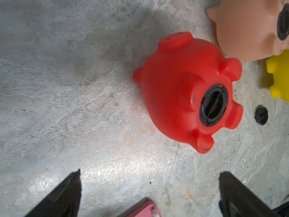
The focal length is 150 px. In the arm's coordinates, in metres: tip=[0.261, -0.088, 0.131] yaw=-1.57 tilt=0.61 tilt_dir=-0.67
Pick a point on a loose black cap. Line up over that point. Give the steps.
Loose black cap: at (261, 114)
Where the gripper would land: (113, 130)
Gap right in the image ≈ 0.323 m
Gap up in the image ≈ 0.000 m
Image right, in the arm's axes = (cos(yaw), sin(yaw)) = (cos(-1.57), sin(-1.57)) = (0.001, -1.000)
Image up, in the arm's axes = (-sin(yaw), cos(yaw)) = (1.000, 0.001)
Move = gap right × image right + gap up × image up = 0.323 × (0.001, -1.000) + 0.000 × (1.000, 0.001) = (0.000, -0.323) m
Goal = tip + move = (0.261, -0.088) + (0.000, -0.323) = (0.261, -0.411) m
Distance to move = √(0.000² + (-0.323)²) = 0.323 m
Lined up before the move (within 0.02 m)? 0.323 ≥ 0.02, so no
